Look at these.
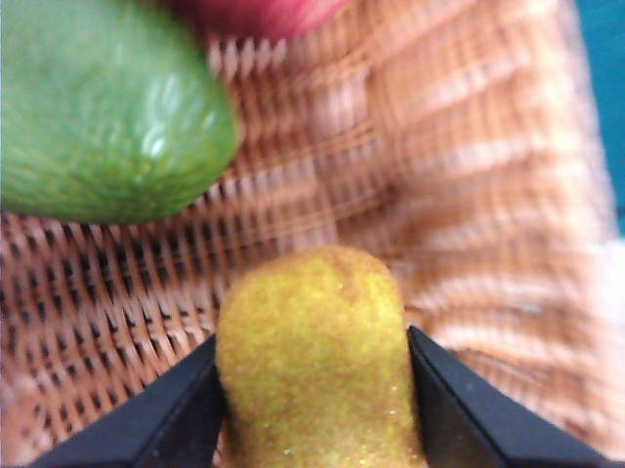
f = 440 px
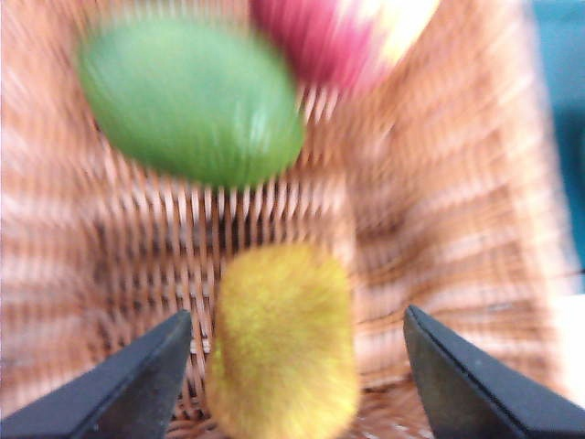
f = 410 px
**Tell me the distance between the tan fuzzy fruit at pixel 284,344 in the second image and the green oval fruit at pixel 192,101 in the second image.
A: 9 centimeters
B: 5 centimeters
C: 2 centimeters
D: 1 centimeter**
A

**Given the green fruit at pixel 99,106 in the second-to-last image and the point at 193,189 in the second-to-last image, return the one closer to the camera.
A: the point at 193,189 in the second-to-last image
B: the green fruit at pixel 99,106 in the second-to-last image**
B

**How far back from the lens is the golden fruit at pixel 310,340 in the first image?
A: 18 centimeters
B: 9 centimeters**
B

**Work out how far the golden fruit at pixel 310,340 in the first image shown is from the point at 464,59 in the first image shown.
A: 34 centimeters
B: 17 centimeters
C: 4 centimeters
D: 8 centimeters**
D

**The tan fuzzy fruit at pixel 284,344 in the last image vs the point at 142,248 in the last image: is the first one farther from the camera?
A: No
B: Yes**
A

